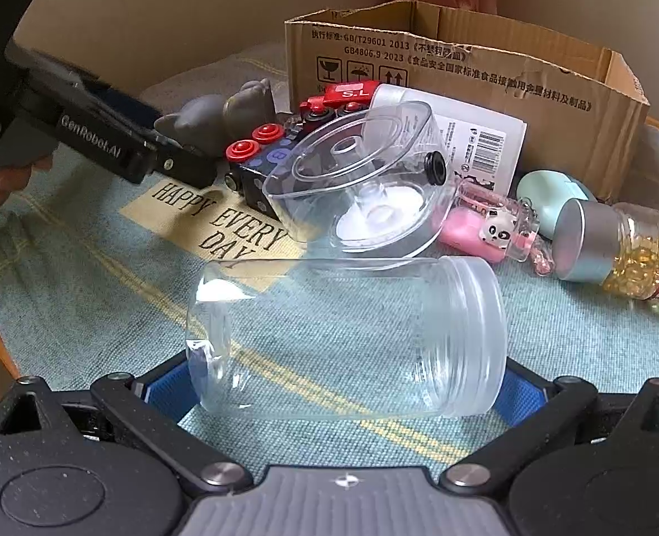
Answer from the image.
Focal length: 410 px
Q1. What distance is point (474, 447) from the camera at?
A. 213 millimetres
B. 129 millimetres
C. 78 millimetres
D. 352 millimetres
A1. B.

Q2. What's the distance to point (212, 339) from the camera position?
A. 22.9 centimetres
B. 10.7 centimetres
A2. B.

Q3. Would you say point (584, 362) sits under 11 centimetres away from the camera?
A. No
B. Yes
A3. A.

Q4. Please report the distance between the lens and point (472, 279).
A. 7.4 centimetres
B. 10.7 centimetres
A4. B.

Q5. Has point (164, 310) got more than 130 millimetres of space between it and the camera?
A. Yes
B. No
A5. A.

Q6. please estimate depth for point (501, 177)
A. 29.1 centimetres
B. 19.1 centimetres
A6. B.

